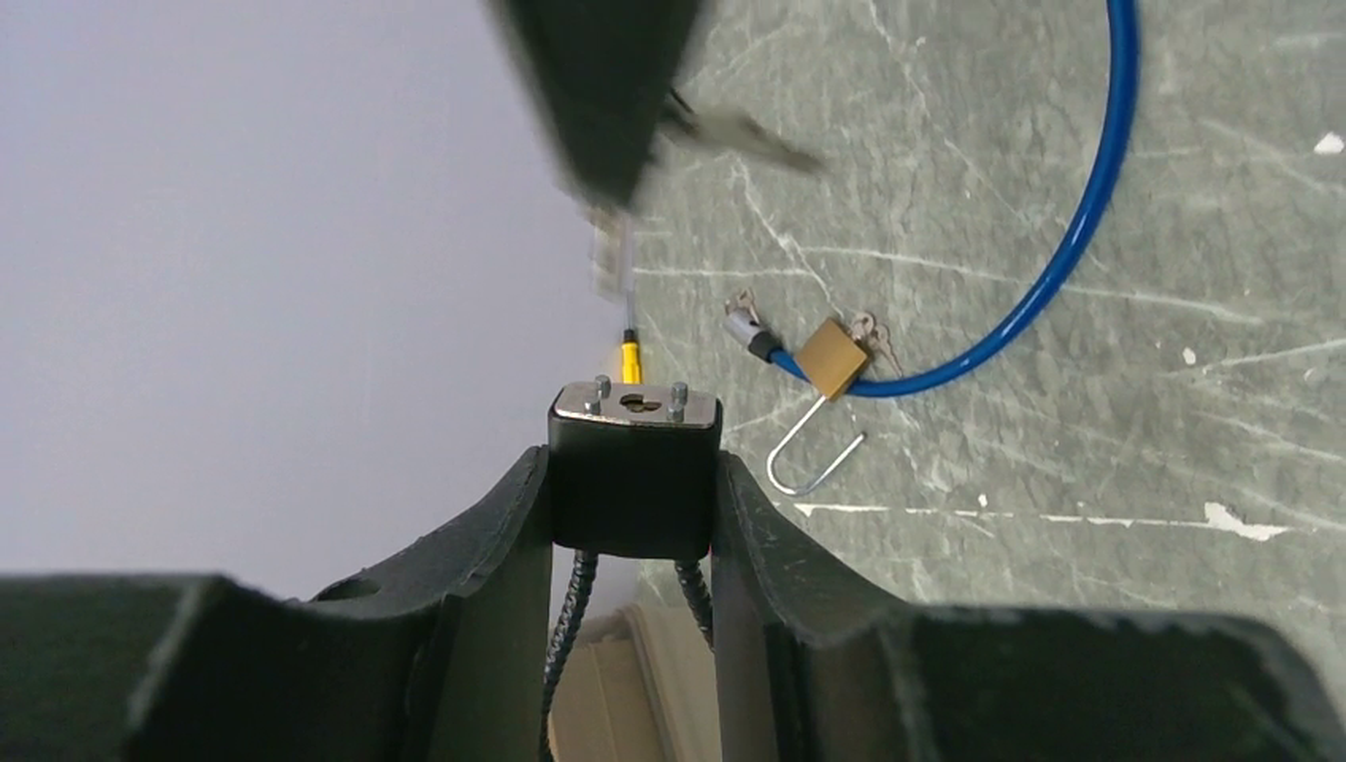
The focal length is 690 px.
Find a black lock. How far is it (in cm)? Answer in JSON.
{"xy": [632, 435], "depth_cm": 12.9}
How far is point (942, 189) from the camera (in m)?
0.476
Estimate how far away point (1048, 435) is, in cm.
40.5
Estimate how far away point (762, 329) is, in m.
0.610
